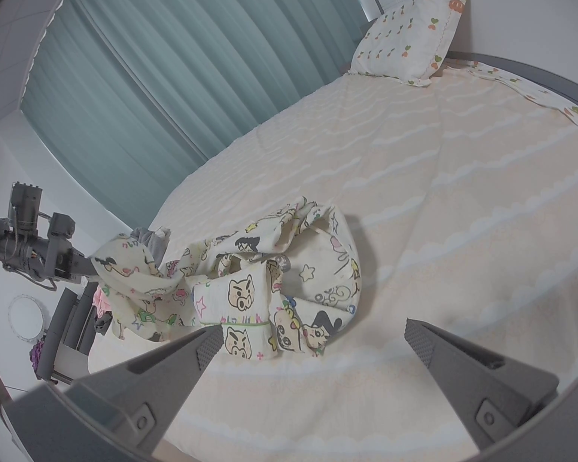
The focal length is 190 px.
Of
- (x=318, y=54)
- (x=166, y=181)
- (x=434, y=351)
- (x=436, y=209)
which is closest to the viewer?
(x=434, y=351)

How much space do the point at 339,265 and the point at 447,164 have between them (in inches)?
7.73

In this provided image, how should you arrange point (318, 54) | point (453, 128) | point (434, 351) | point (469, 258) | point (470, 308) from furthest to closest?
point (318, 54) → point (453, 128) → point (469, 258) → point (470, 308) → point (434, 351)

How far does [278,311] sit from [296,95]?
156.6cm

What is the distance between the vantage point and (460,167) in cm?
18.3

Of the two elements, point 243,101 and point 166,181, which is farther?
point 166,181

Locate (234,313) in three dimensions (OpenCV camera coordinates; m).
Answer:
(-0.068, 0.099, 0.222)

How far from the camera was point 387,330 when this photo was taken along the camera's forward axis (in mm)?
145

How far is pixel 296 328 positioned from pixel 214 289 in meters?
0.133

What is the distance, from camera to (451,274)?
0.447ft

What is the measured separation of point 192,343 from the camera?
0.069 m

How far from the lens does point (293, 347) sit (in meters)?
0.170

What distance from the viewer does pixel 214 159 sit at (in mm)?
1237

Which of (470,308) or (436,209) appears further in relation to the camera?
(436,209)

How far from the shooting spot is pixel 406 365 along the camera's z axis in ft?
0.387

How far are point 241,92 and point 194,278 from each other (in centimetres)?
149.8

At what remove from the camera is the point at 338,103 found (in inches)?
23.22

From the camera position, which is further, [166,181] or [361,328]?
[166,181]

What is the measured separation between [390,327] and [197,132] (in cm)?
183.5

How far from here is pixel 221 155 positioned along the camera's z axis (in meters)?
1.211

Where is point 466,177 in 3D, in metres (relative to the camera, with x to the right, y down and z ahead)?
(0.211, -0.065, 0.172)

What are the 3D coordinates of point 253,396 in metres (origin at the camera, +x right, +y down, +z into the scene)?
(-0.043, 0.179, 0.172)

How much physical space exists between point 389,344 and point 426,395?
5.2 cm
